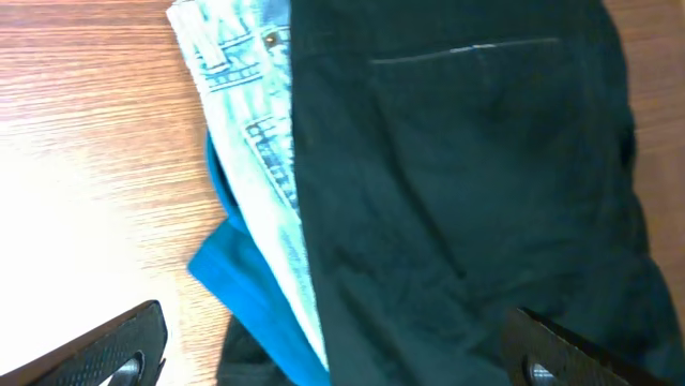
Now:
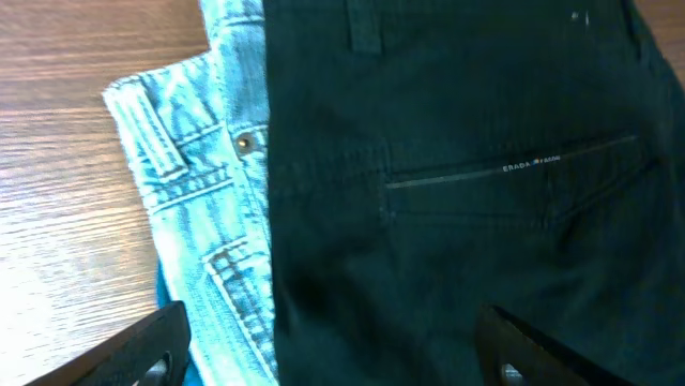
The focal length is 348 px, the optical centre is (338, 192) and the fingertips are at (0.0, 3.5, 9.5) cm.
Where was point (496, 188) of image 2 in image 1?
[446, 64]
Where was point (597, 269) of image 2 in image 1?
[520, 124]
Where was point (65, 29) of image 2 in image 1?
out of view
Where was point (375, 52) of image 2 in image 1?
out of view
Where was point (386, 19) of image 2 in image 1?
out of view
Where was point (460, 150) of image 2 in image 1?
[422, 38]
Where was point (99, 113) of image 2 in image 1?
[161, 29]
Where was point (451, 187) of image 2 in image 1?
[414, 63]
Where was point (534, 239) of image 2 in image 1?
[473, 101]
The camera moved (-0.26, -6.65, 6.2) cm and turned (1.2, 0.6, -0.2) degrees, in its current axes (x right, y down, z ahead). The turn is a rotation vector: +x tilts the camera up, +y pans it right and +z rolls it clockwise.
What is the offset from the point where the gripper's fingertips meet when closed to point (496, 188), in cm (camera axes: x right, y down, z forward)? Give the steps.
Match in image 1: (446, 64)
Lens distortion: small
Corrected for the turn = (446, 64) rotated by (-1.2, -0.6, 0.2) degrees = (442, 73)
Parallax in y = 73 - 188 = -115 px
Pixels from centre = 73 - 192 = -119 px
Depth = (focal length * move down - pixels from centre * move ahead) / parallax = (348 * (-6.65) - (-119) * 6.2) / (-115) = (-2314.2 - (-737.8)) / (-115) = -1576.4 / (-115) = 13.7 cm
Right of the camera = (x - centre x) * depth / focal length = (496 - 338) * 13.7 / 348 = 6.2 cm
Down from the camera = (y - centre y) * depth / focal length = (188 - 192) * 13.7 / 348 = -0.2 cm
Offset = (right, down, depth) - fingertips = (6.2, -0.2, 13.7) - (0.0, 3.5, 9.5) = (6.2, -3.7, 4.2) cm
Between the fingers? no
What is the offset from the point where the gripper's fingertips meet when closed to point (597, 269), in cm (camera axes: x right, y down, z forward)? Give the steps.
Match in image 1: (520, 124)
Lens distortion: small
Corrected for the turn = (520, 124) rotated by (-1.2, -0.6, 0.2) degrees = (515, 133)
Parallax in y = 133 - 269 = -136 px
Pixels from centre = 133 - 192 = -59 px
Depth = (focal length * move down - pixels from centre * move ahead) / parallax = (348 * (-6.65) - (-59) * 6.2) / (-136) = (-2314.2 - (-365.8)) / (-136) = -1948.4 / (-136) = 14.3 cm
Right of the camera ~ 10.8 cm
Down from the camera ~ 3.2 cm
Offset = (right, down, depth) - fingertips = (10.8, 3.2, 14.3) - (0.0, 3.5, 9.5) = (10.8, -0.3, 4.8) cm
Between the fingers? no
